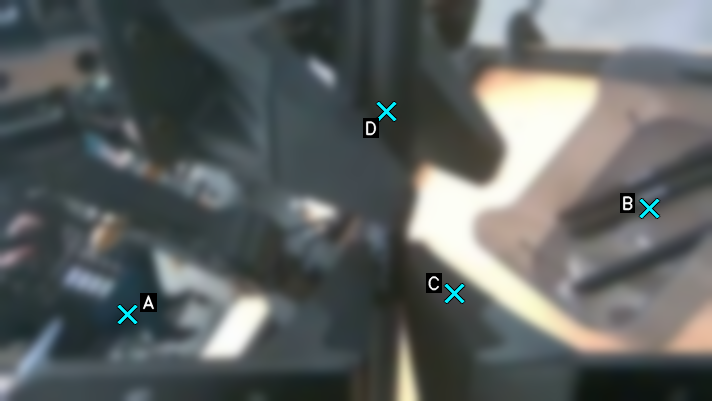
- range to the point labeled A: 1.901m
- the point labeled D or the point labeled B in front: The point labeled D
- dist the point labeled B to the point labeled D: 0.354m
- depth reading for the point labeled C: 0.080m
